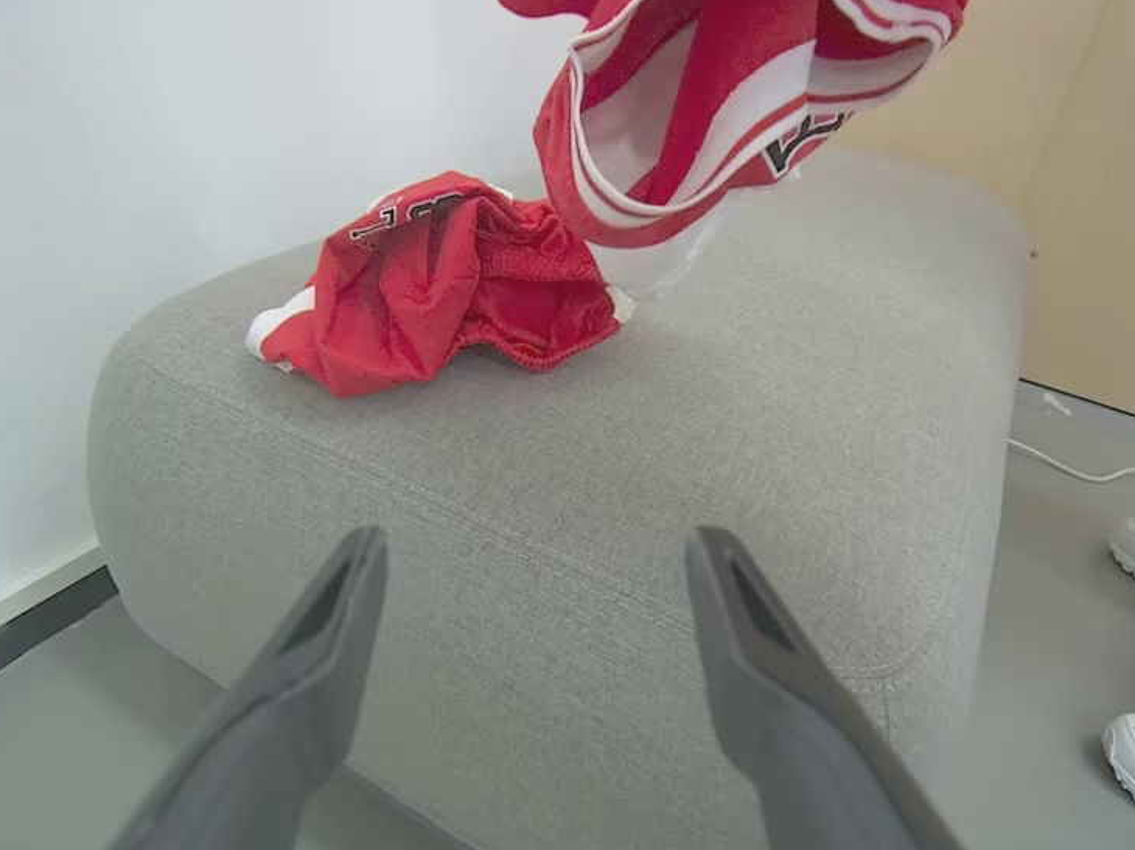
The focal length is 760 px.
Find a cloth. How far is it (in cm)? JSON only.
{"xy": [456, 269], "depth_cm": 39.7}
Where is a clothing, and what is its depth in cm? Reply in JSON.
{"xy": [759, 31], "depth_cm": 22.5}
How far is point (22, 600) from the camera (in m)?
0.636
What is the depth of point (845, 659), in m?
0.335
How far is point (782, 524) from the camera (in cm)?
37.1
